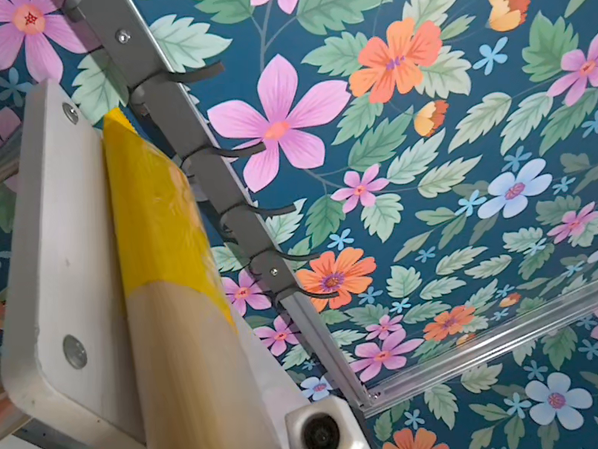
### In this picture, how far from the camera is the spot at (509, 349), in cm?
The depth is 91.6 centimetres.

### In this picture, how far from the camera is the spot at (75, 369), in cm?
The depth is 16.2 centimetres.

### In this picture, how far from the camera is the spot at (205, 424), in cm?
The depth is 16.6 centimetres.

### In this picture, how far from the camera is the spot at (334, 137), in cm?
The depth is 51.4 centimetres.

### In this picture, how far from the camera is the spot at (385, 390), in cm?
The depth is 91.5 centimetres.

